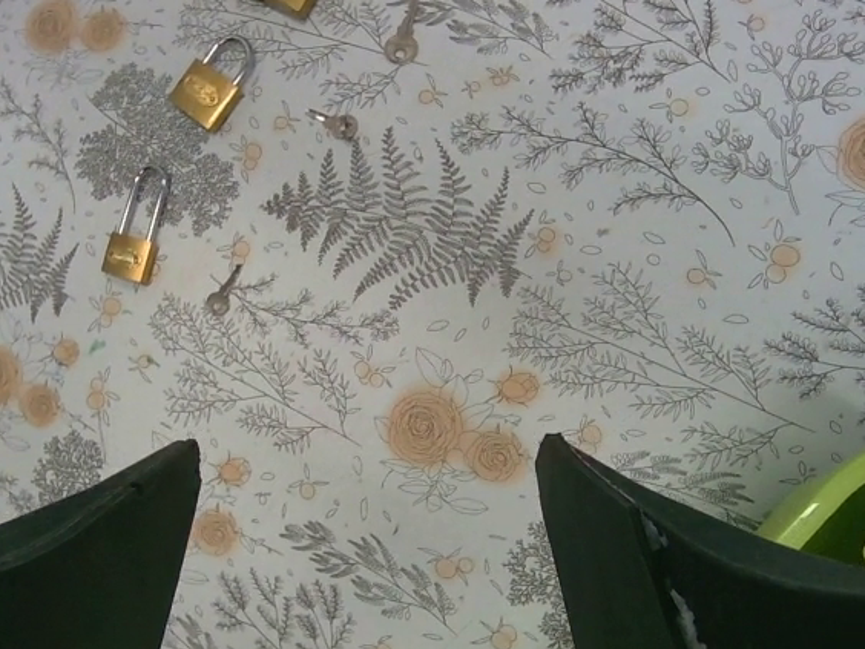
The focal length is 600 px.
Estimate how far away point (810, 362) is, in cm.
29.5
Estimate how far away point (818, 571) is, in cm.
7.0
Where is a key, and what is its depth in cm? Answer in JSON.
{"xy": [399, 46], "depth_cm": 34.7}
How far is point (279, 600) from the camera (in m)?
0.35
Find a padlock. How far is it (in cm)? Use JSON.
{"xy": [206, 92], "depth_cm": 36.2}
